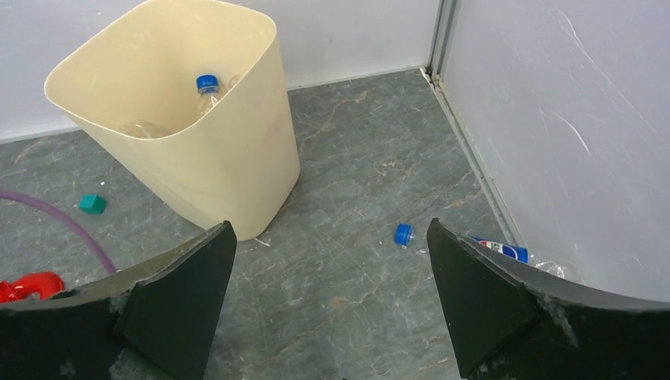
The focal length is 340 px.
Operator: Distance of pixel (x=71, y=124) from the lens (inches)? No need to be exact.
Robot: Looks like 27 inches.
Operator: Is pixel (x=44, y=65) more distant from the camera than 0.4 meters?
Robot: yes
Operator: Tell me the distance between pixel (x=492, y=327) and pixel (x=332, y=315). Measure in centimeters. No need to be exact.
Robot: Around 40 centimeters.
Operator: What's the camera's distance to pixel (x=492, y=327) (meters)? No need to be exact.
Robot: Approximately 0.09 meters.
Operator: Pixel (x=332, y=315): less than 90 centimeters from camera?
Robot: yes
